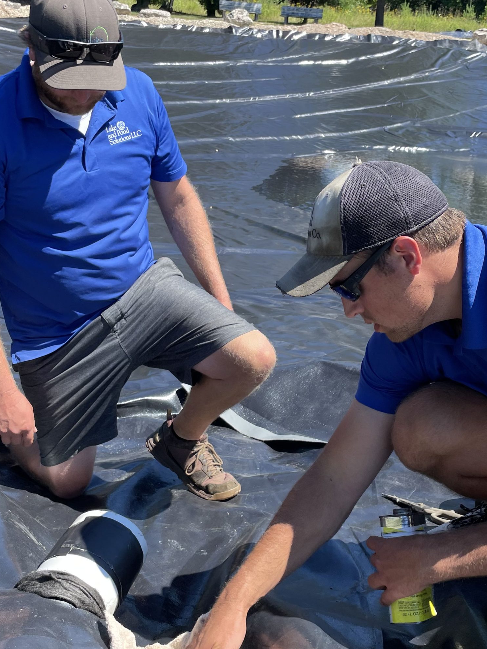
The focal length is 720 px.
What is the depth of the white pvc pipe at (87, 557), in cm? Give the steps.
Opposite edges: (37, 569), (146, 541)
True size ≈ 23.9 cm
Apparent size = sqrt((146 - 37)^2 + (569 - 541)^2) = 113 px
Distance = focal length * true size / apparent size = 720 * 23.9 / 113 = 152.3 cm
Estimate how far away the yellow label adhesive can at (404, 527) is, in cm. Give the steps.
Opposite edges: (401, 507), (414, 623)
True size ≈ 25.5 cm
Apparent size = sqrt((414 - 401)^2 + (623 - 507)^2) = 117 px
Distance = focal length * true size / apparent size = 720 * 25.5 / 117 = 156.9 cm
